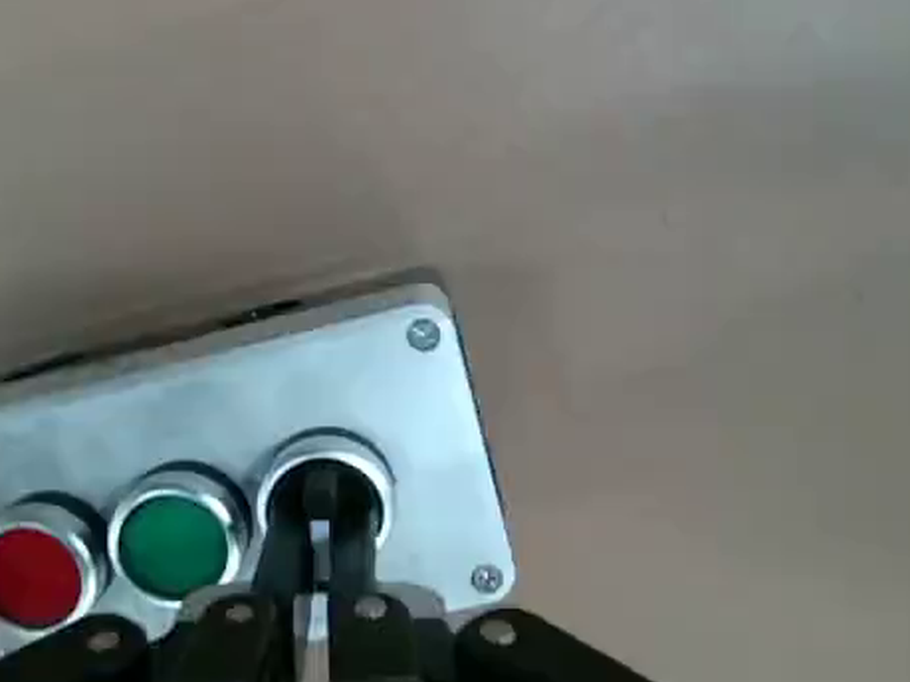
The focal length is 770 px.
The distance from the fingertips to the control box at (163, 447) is 1.6 in.
